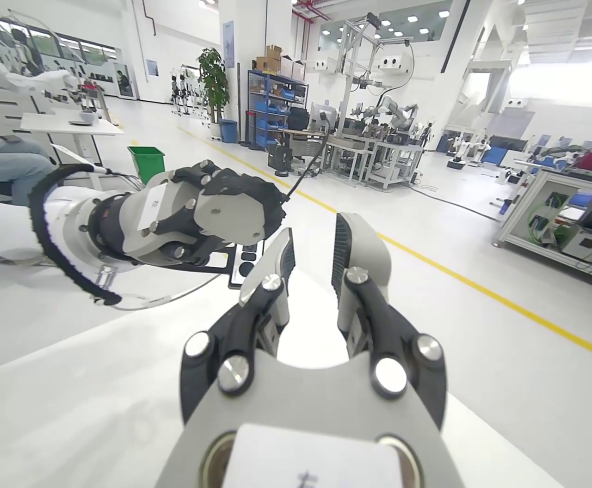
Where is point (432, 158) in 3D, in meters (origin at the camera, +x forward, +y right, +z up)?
(6.565, 3.782, 2.223)

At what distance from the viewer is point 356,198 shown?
3.248m

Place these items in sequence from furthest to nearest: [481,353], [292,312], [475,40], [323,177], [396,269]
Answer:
[475,40], [323,177], [396,269], [481,353], [292,312]

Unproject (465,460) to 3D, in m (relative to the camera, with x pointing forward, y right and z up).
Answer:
(0.306, 0.227, -0.347)

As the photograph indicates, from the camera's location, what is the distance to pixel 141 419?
0.289 m

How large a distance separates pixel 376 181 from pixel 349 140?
97.2cm

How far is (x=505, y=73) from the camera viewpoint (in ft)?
17.261

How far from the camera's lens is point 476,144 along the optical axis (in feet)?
20.021

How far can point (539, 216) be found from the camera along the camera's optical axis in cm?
225.8

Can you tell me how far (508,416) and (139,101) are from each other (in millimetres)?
8755

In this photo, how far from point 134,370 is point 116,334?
0.089 meters

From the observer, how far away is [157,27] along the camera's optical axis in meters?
5.361

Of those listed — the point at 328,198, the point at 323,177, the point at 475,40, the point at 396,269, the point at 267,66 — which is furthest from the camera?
the point at 475,40

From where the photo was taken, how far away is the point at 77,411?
0.927 feet

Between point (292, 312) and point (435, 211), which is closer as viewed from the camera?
point (292, 312)

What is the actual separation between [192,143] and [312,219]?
366.3 centimetres

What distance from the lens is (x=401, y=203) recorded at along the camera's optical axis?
3416 millimetres

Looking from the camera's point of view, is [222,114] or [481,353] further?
[222,114]

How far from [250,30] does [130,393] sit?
6.018 m

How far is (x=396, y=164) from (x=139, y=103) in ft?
23.208

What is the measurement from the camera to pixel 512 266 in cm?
214.9

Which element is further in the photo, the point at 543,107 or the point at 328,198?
the point at 543,107

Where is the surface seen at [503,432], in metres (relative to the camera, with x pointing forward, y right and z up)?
(0.912, 0.848, -0.913)
